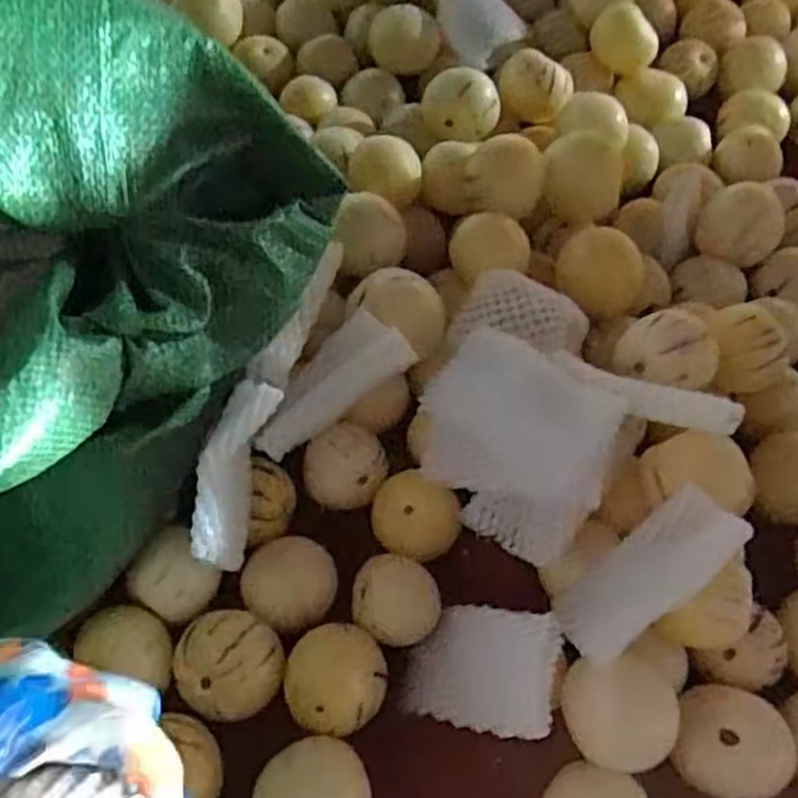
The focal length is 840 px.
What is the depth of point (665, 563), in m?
0.427
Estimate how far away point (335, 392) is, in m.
0.483
